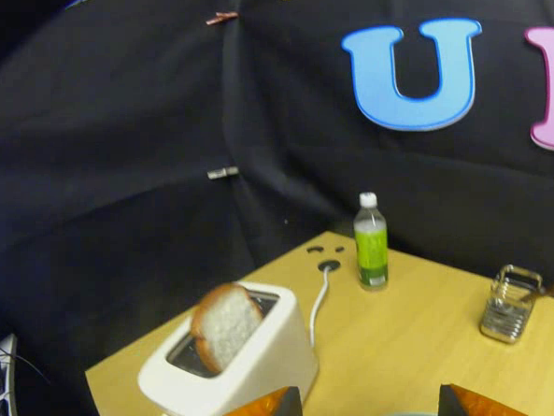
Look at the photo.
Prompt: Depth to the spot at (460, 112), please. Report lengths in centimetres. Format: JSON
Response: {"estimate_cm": 51}

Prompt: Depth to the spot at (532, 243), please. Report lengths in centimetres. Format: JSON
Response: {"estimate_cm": 45}

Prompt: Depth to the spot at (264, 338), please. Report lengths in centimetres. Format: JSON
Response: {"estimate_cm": 28}

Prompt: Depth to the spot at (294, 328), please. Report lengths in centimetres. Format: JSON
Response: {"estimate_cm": 33}

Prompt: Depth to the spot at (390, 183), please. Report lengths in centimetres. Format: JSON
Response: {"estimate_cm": 70}

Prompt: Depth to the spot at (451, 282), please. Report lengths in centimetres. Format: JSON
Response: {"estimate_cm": 54}

